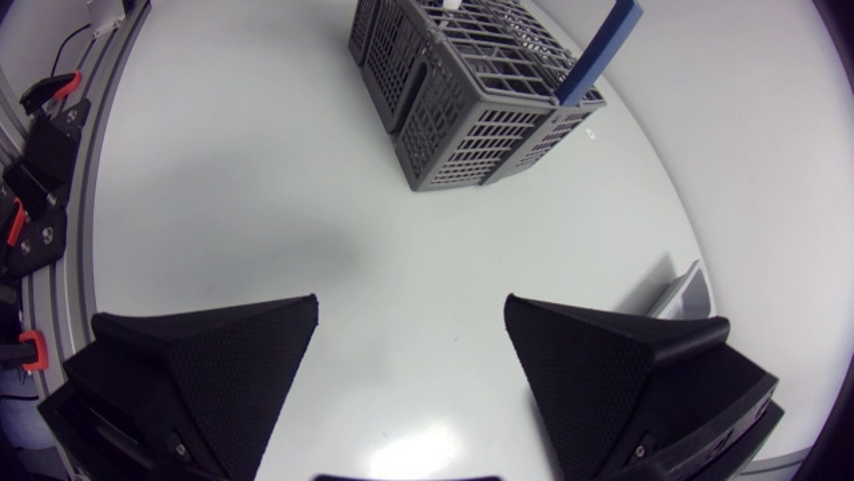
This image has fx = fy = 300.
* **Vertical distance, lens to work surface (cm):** 20.8
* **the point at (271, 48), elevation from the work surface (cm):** 0.0
